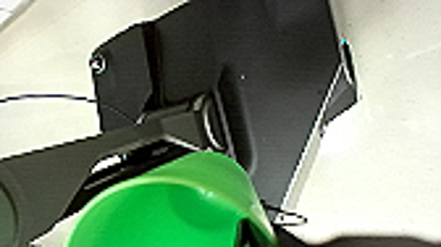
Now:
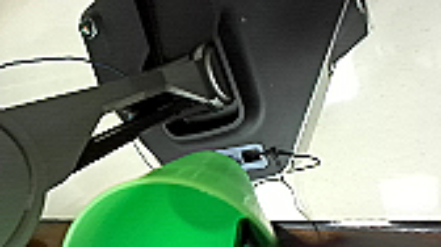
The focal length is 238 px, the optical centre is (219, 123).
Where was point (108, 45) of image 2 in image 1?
[114, 84]
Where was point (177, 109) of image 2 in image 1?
[171, 156]
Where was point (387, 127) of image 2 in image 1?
[375, 189]
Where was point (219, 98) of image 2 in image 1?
[212, 148]
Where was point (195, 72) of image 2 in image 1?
[192, 122]
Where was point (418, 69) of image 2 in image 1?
[405, 137]
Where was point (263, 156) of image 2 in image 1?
hidden
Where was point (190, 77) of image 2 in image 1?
[187, 127]
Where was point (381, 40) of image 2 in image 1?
[371, 106]
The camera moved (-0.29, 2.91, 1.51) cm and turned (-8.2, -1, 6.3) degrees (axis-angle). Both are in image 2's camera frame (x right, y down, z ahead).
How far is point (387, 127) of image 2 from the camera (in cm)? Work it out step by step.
In image 1: (375, 189)
Lens distortion: small
Without the rotation = (375, 189) rotated by (8.2, 1, -6.3) degrees = (382, 137)
Shift in y = 137 − 127 = 10 px
Pixels from centre = 137 − 123 = 14 px
Depth = (focal length × move down − pixels from centre × move ahead) / shift = (238 × 2.91 − 14 × 1.51) / 10 = (692.58 − 21.14) / 10 = 671.44 / 10 = 67.1 cm
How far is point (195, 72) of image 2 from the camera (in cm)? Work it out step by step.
In image 1: (192, 122)
Lens distortion: small
Without the rotation = (192, 122) rotated by (8.2, 1, -6.3) degrees = (194, 91)
Shift in y = 91 − 72 = 19 px
Pixels from centre = 91 − 123 = -32 px
Depth = (focal length × move down − pixels from centre × move ahead) / shift = (238 × 2.91 − (-32) × 1.51) / 19 = (692.58 − (-48.32)) / 19 = 740.9 / 19 = 39.0 cm
